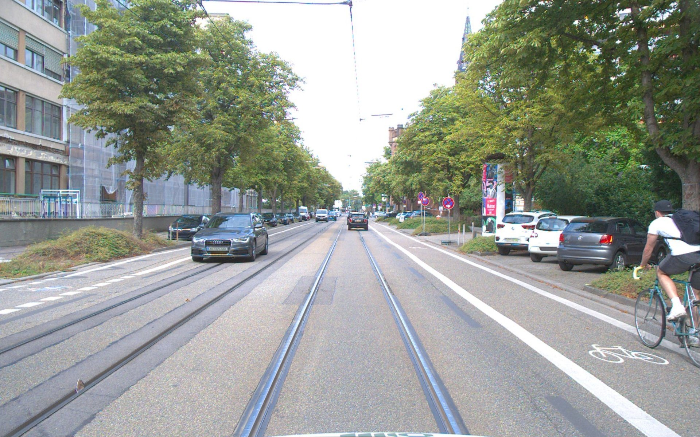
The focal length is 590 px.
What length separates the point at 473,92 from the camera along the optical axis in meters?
28.3

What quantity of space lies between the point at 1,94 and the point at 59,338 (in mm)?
38072

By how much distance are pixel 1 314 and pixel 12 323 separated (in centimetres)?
86

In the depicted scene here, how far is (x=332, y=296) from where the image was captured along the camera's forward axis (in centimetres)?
1073

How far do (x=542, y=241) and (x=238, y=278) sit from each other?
33.4 feet

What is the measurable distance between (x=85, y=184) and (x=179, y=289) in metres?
37.5

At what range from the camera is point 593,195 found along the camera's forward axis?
2973 centimetres

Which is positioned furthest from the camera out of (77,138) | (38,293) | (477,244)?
(77,138)

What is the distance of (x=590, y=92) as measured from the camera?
17.3 metres

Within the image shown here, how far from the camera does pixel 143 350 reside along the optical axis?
258 inches

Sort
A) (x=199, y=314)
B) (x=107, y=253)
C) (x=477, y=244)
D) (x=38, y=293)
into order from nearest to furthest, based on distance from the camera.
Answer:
(x=199, y=314) < (x=38, y=293) < (x=107, y=253) < (x=477, y=244)

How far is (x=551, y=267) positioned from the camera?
56.9 feet

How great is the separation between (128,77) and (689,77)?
17850 mm

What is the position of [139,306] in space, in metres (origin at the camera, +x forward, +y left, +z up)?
(9.38, 3.44, -1.39)

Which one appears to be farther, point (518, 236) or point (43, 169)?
point (43, 169)

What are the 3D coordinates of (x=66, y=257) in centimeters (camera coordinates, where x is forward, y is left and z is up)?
(1781, 876, -123)

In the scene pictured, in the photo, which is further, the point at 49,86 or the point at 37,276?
the point at 49,86

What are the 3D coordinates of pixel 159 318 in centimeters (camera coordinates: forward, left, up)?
(831, 277, -139)

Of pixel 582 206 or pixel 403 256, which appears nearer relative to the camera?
pixel 403 256

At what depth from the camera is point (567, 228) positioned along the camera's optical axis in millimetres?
16252

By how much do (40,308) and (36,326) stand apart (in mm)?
1748

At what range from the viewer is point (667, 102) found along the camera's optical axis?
56.6ft

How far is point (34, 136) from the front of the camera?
40.2 metres
